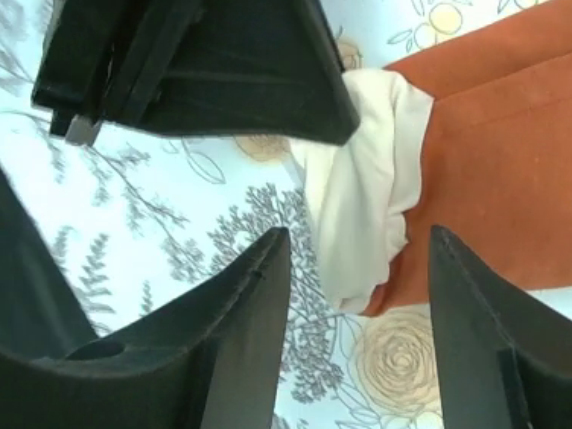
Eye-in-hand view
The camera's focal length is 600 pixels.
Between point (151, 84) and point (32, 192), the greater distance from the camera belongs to point (32, 192).
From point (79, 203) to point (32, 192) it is 26 mm.
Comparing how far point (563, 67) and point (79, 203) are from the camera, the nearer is point (563, 67).
